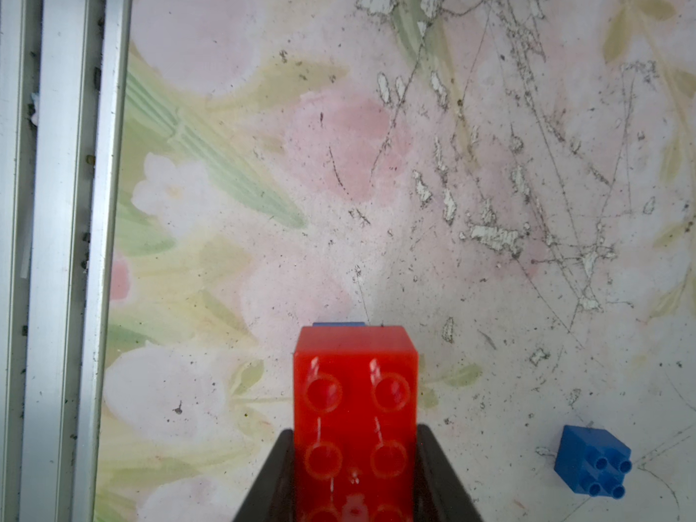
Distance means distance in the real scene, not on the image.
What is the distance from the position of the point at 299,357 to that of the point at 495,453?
8.03 inches

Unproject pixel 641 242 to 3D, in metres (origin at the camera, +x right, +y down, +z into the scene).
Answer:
(0.187, -0.011, 0.211)

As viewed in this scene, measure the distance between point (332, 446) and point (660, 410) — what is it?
10.55 inches

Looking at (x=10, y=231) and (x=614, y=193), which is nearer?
(x=10, y=231)

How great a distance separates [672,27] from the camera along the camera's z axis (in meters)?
0.195

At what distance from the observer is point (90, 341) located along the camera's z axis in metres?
0.194

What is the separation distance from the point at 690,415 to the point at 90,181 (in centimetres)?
40.8

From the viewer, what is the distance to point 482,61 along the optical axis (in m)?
0.189

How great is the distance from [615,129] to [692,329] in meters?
0.137

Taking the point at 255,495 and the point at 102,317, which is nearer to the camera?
the point at 255,495

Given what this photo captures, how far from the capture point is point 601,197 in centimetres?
20.5

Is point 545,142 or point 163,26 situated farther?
point 545,142

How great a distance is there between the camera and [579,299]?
0.213m

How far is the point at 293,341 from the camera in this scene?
203 mm

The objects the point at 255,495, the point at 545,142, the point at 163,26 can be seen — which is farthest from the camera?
the point at 545,142

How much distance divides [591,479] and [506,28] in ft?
0.842

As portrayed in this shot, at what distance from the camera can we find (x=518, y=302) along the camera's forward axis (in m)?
0.211

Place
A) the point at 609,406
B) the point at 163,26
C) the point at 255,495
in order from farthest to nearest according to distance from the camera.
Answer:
the point at 609,406 > the point at 163,26 > the point at 255,495

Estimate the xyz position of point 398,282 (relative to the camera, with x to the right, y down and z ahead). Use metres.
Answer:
(0.030, 0.012, 0.203)

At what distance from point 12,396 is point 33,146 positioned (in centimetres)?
13.5

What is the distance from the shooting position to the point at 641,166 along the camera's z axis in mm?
205

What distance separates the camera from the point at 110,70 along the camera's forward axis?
17.6cm

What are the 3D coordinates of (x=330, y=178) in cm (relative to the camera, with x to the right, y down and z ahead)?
(-1.0, -4.5, 19.2)
